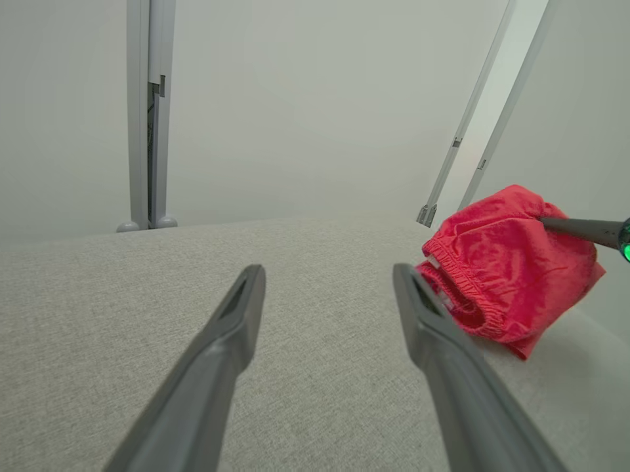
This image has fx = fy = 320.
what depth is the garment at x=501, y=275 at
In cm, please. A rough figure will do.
Around 31cm.
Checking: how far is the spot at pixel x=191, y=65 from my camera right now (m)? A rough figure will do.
It's about 0.56m away.
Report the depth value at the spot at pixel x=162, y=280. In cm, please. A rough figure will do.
Maybe 28cm.
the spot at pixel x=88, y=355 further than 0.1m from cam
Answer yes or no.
Yes
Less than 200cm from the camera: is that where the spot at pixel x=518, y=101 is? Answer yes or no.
Yes
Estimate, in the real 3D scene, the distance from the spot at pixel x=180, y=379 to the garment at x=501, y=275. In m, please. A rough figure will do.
Close to 0.32m.
